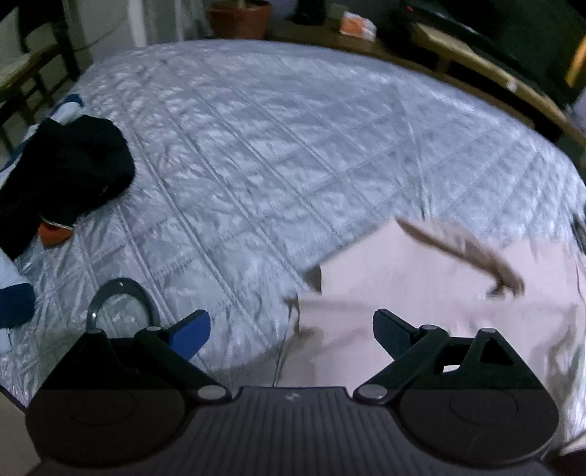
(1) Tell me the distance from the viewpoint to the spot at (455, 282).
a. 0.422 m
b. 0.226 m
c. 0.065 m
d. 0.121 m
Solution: b.
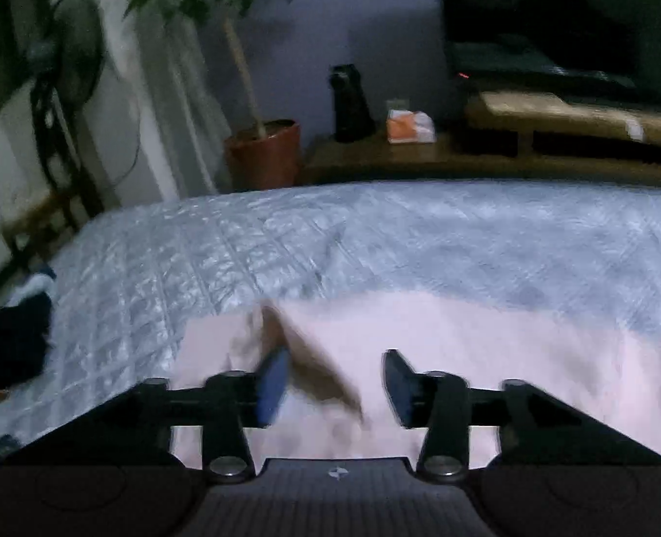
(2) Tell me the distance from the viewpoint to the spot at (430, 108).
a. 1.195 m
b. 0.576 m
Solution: a.
